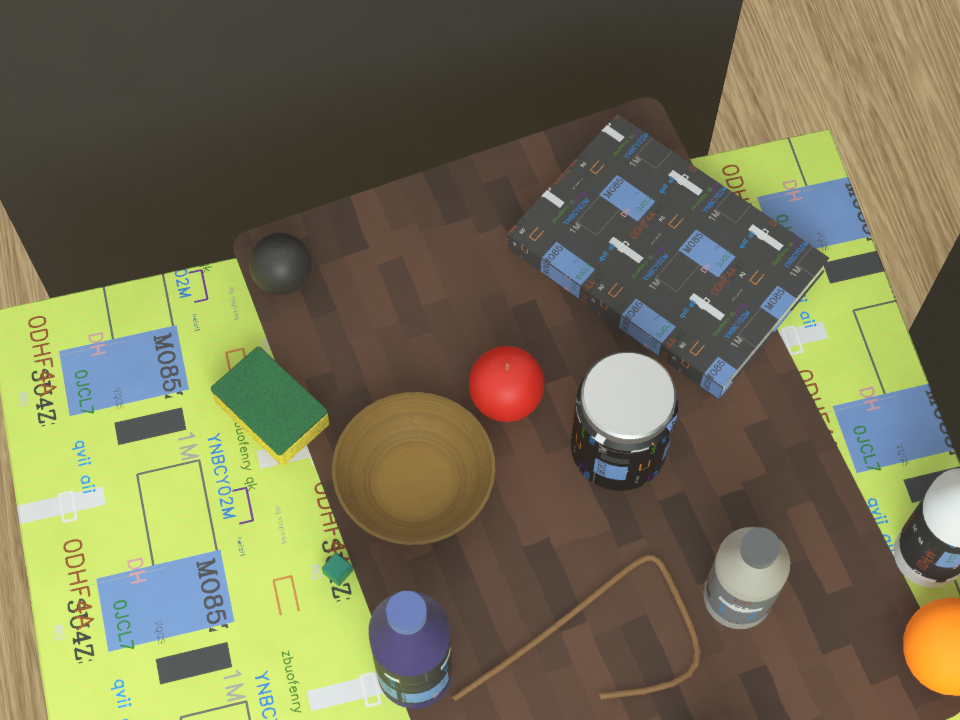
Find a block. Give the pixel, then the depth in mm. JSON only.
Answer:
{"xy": [337, 569], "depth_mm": 1475}

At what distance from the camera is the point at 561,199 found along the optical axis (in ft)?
5.292

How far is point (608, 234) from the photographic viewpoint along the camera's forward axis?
159.8cm

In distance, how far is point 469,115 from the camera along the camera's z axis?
1.971 m

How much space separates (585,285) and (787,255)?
0.188 metres

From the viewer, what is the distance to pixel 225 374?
1535 millimetres

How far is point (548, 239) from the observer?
159.5 centimetres

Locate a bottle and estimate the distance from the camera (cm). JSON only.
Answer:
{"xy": [746, 577], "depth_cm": 137.7}

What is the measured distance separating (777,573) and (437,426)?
1.091ft

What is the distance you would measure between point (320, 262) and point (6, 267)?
39.43 inches

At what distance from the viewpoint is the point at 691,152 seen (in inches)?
85.68

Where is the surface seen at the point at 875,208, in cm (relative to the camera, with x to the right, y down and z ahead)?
(57.1, -21.9, 250.8)

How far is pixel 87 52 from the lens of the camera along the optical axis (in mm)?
1697

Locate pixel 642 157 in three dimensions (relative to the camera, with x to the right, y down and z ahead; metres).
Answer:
(0.153, -0.190, 1.632)

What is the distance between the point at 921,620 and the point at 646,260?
1.330 feet

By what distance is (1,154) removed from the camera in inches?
71.47

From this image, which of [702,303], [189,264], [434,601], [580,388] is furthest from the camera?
[189,264]

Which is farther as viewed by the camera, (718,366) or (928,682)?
(718,366)

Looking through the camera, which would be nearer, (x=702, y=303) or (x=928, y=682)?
(x=928, y=682)
